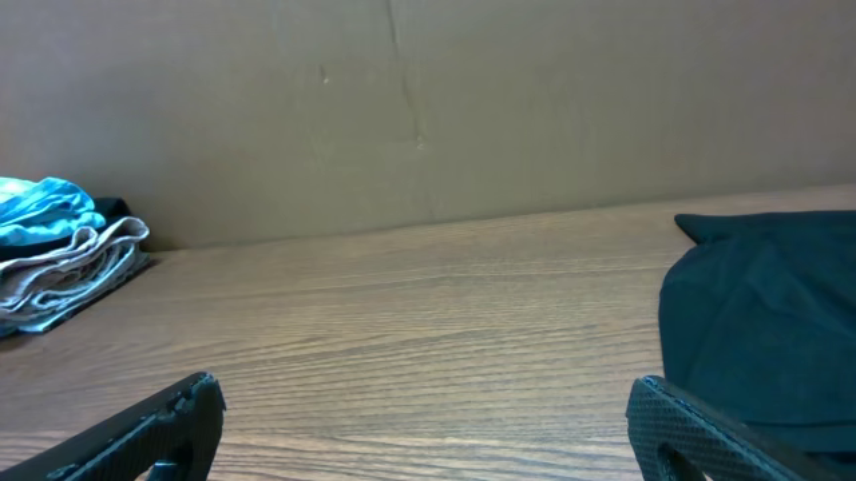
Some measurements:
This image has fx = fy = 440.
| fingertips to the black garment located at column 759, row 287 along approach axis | 9.3 in. |
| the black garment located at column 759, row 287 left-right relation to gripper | Right. |
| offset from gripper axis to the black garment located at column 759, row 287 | Right by 10.8 in; down by 4.5 in. |
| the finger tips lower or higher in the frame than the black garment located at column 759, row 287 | Lower. |
